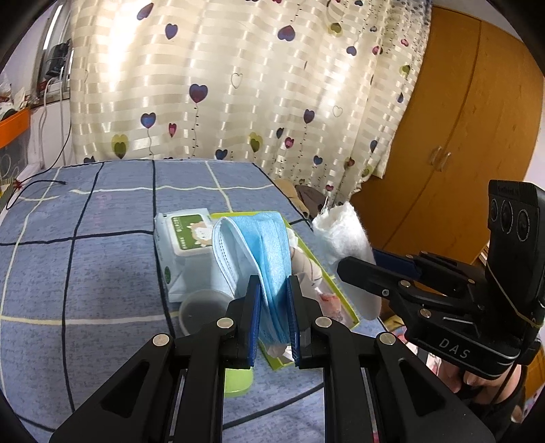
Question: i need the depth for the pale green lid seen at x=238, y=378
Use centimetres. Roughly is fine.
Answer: 16 cm

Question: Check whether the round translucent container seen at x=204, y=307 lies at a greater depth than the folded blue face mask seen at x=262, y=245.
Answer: yes

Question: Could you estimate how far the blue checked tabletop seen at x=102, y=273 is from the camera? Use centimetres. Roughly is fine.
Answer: 23 cm

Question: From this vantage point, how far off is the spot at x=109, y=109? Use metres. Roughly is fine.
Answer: 0.38 m

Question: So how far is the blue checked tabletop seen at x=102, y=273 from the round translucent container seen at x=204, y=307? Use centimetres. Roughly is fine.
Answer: 18 cm

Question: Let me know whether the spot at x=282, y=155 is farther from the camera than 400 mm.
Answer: yes

